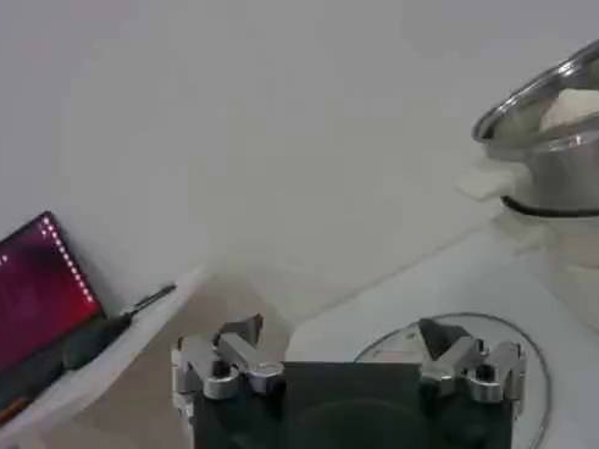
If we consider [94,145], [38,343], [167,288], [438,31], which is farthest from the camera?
[38,343]

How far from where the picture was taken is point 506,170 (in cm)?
31.9

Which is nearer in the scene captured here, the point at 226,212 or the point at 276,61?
the point at 276,61

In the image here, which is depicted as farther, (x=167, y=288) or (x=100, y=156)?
(x=100, y=156)

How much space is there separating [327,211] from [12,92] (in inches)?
23.85

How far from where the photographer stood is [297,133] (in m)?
0.702

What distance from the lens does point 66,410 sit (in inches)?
17.48

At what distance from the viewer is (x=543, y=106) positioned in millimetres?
447

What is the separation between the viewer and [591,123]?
24.8 centimetres

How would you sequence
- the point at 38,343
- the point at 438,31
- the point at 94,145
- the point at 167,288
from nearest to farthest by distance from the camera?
1. the point at 438,31
2. the point at 167,288
3. the point at 94,145
4. the point at 38,343

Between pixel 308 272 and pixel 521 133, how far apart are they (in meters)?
0.461

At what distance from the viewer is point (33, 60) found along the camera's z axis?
0.726 meters

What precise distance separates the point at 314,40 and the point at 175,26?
232 millimetres

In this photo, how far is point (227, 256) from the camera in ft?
2.606

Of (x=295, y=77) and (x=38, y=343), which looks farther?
(x=38, y=343)

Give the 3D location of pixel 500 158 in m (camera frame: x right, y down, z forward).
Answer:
(0.171, -0.056, 0.331)

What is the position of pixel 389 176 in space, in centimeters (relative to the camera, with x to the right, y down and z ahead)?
(16.0, -8.5, 70.3)

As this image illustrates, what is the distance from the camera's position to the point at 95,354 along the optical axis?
0.573 meters

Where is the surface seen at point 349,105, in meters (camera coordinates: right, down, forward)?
(0.085, -0.200, 0.675)

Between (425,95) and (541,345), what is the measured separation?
42.0cm

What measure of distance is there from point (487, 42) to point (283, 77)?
0.329 m

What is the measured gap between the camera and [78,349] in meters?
0.576

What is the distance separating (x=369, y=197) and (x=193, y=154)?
0.326 m
